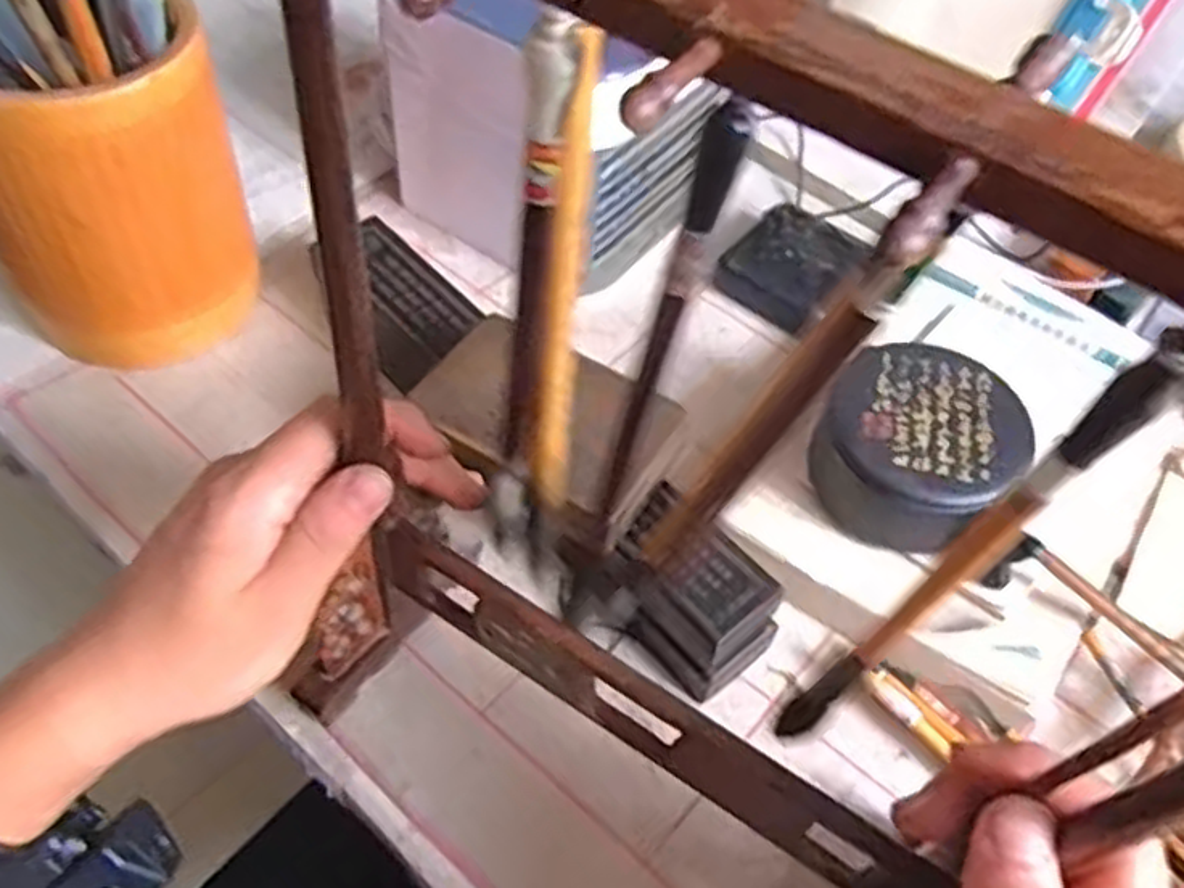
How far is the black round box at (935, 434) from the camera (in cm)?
49.8
